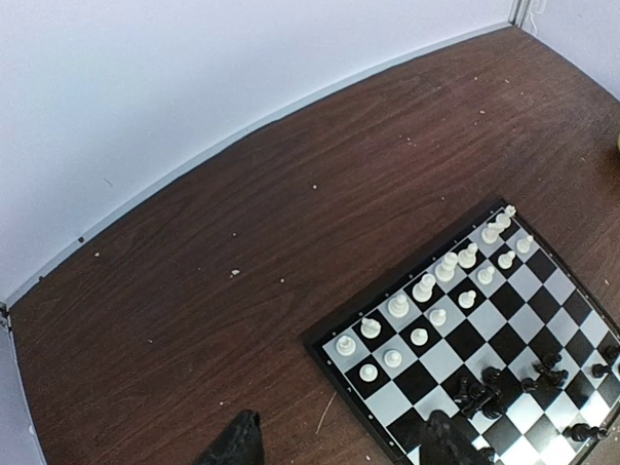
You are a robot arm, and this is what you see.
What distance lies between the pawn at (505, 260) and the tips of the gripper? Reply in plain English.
30.2 cm, roughly.
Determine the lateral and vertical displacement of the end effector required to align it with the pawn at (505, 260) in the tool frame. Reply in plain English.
Aligning the claw with the pawn at (505, 260) in the gripper's frame takes 17.3 cm to the right and 6.2 cm down.
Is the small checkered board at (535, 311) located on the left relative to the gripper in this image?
no
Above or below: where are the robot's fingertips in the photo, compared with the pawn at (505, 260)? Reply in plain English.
In the photo, the robot's fingertips are below the pawn at (505, 260).
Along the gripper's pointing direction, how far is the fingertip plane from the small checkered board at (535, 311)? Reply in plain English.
The small checkered board at (535, 311) is 20.0 cm ahead.
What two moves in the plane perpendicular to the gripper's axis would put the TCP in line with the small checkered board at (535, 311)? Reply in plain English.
The sideways and vertical offset from the gripper's axis to the small checkered board at (535, 311) is 20.2 cm to the right and 10.3 cm down.
